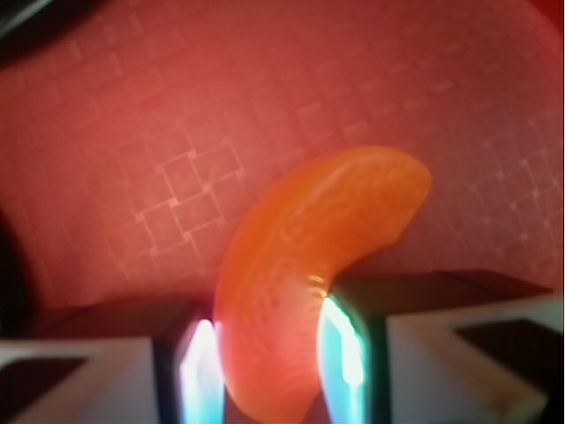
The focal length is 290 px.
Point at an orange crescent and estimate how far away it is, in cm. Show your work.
Pixel: (304, 282)
Endpoints: (231, 397), (368, 147)
Apparent size = √((368 - 231)² + (397 - 147)²) = 285 px
Real size ≈ 6.2 cm
Distance from the camera = focal length × real size / apparent size = 290 × 6.2 / 285 = 6.3 cm
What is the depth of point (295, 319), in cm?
6.2
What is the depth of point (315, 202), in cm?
6.1
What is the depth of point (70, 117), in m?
0.067
